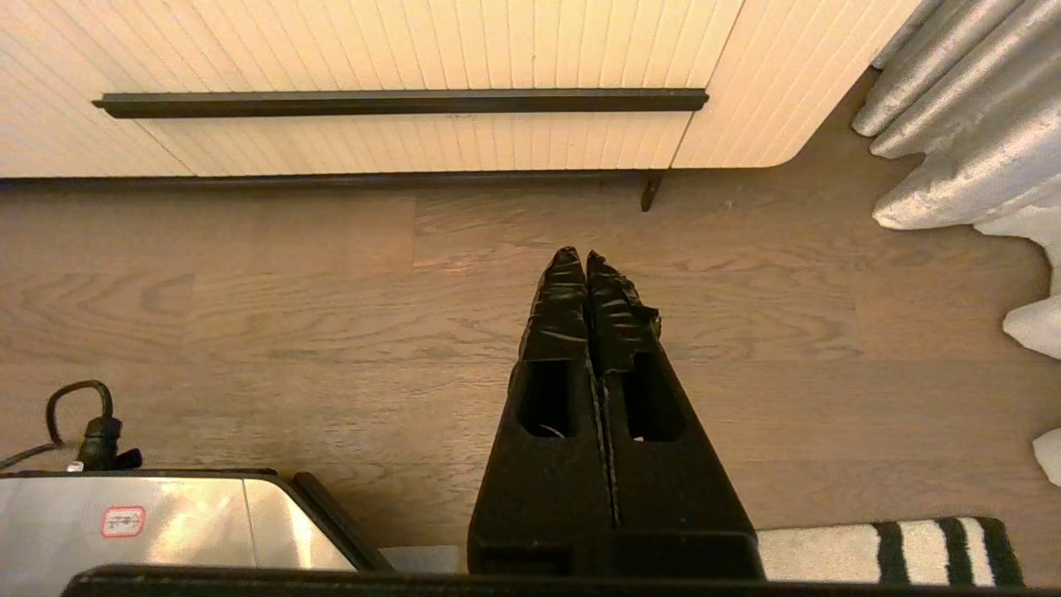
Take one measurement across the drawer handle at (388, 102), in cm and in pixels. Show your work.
Actual size ~ 59.5 cm
Edges: (95, 106), (707, 99)
Size in the image = sqrt((707 - 95)**2 + (106 - 99)**2) = 612 px
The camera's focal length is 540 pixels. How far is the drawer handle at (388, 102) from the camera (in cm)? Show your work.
Distance = focal length * actual size / size in the image = 540 * 59.5 / 612 = 52.5 cm
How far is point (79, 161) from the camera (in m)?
0.625
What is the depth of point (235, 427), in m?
0.689
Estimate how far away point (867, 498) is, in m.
0.635
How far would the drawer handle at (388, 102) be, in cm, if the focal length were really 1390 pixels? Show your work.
Distance = focal length * actual size / size in the image = 1390 * 59.5 / 612 = 135.1 cm
